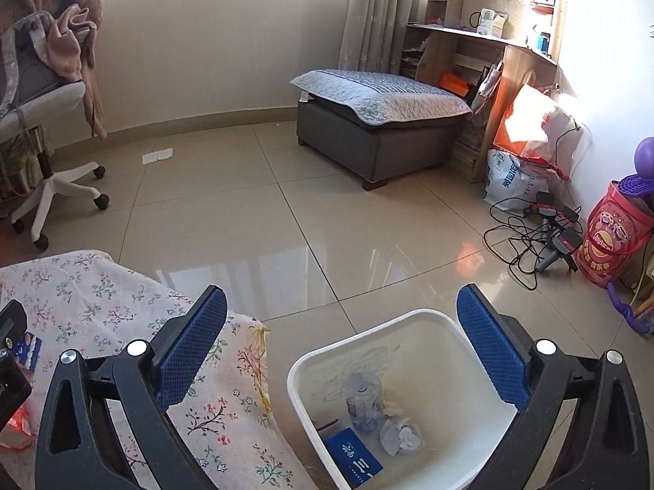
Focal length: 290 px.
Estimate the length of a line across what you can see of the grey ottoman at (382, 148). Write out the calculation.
Physical size ≈ 74.1 cm
Edges: (298, 137), (449, 157)
Apparent size = √((449 - 298)² + (157 - 137)²) = 152 px
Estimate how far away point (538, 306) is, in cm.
66.6
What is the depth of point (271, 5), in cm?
125.4
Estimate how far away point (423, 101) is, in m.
1.00
